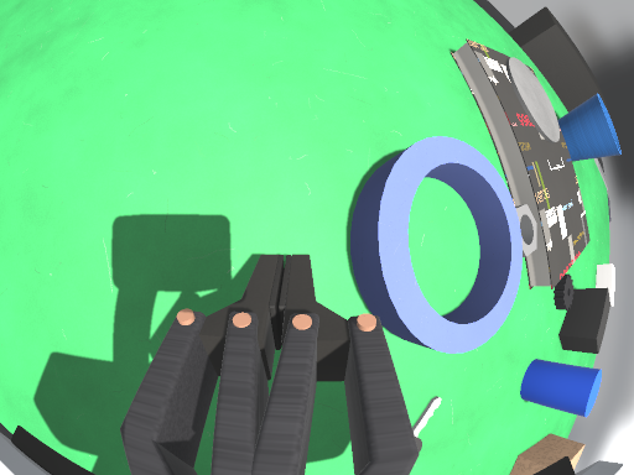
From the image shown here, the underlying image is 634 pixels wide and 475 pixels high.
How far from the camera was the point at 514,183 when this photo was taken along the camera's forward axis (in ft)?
0.53

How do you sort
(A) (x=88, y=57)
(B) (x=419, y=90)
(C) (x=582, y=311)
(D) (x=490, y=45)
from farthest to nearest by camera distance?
(D) (x=490, y=45), (C) (x=582, y=311), (B) (x=419, y=90), (A) (x=88, y=57)

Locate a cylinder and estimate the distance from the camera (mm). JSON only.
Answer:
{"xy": [561, 386], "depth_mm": 120}

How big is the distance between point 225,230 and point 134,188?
4.4cm

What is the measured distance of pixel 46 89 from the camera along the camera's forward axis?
77mm

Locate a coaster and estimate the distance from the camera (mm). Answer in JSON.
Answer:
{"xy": [534, 99], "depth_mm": 167}

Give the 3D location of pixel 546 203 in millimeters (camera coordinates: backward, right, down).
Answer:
(-152, 171, -25)

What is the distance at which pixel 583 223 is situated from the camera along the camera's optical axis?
7.25 inches

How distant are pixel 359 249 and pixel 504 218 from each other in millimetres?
89

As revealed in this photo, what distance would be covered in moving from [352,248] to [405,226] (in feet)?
0.09

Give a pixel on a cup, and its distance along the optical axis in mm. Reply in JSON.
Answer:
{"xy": [590, 131], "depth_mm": 168}

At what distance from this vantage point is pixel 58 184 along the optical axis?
0.08 m

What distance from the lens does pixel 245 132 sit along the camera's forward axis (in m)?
0.11

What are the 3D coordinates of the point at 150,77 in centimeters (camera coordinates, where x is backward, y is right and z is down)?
(-9.8, -8.0, -7.7)

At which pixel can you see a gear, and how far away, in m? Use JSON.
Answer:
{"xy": [564, 293], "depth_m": 0.170}

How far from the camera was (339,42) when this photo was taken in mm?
133

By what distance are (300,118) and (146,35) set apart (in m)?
0.10

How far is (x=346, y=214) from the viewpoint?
12.0cm

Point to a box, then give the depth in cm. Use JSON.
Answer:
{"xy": [586, 320], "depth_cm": 16.1}

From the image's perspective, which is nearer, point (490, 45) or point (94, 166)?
point (94, 166)

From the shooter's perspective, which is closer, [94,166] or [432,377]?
[94,166]

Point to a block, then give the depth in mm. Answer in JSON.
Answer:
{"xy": [606, 278], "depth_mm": 221}

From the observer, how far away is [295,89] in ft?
0.39
